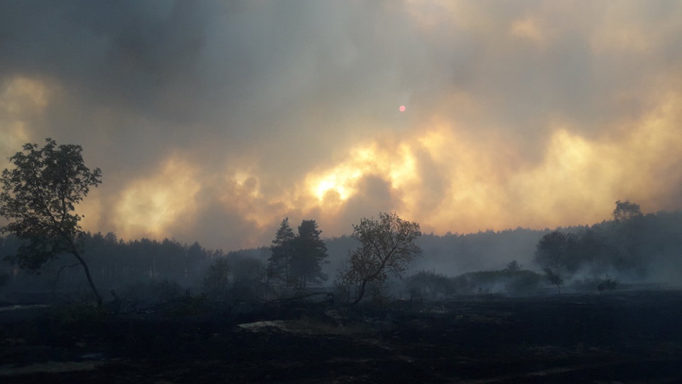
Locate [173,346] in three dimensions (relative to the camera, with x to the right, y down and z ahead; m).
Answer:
(-9.61, 8.87, 21.14)

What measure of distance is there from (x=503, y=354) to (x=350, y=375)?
10276 mm

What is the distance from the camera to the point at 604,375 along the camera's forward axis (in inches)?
673

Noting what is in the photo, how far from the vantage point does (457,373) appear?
668 inches

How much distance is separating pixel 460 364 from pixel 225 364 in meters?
11.7

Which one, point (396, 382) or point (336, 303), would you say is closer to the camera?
point (396, 382)

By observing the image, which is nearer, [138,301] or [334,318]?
[334,318]

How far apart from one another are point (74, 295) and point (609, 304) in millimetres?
79698

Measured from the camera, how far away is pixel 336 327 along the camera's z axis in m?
28.9

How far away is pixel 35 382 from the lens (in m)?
14.2

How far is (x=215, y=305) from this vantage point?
119ft

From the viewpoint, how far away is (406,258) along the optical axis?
3584 cm

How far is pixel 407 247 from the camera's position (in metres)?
36.6

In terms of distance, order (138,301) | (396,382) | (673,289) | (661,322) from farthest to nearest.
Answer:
(673,289)
(138,301)
(661,322)
(396,382)

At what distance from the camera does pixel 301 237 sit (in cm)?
7681

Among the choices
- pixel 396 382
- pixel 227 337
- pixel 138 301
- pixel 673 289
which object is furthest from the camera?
pixel 673 289

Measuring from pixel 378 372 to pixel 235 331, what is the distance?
1288cm

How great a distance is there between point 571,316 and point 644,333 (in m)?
7.27

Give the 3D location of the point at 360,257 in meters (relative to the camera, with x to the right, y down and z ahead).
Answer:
(1.97, 6.55, 37.06)

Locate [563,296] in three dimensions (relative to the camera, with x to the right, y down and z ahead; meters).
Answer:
(34.11, 16.05, 56.38)

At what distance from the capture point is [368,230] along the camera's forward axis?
36688mm

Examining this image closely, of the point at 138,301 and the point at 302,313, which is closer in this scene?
the point at 302,313

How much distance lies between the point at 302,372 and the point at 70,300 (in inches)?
1007
